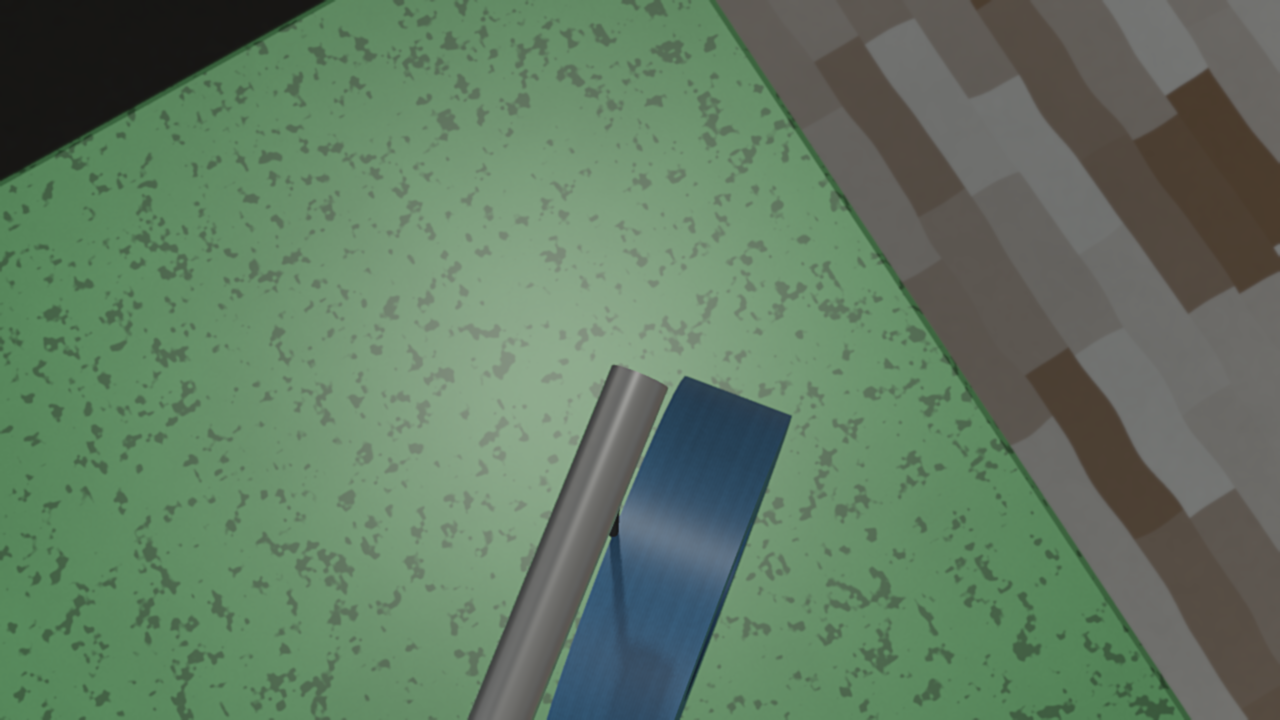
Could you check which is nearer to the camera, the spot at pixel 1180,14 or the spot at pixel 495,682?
spot at pixel 495,682

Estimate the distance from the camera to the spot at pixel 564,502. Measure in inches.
13.4

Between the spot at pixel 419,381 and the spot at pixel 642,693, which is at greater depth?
spot at pixel 419,381

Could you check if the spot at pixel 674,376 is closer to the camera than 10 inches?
No.

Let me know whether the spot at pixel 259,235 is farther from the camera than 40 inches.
No.

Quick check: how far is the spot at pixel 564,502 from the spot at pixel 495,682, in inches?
1.0

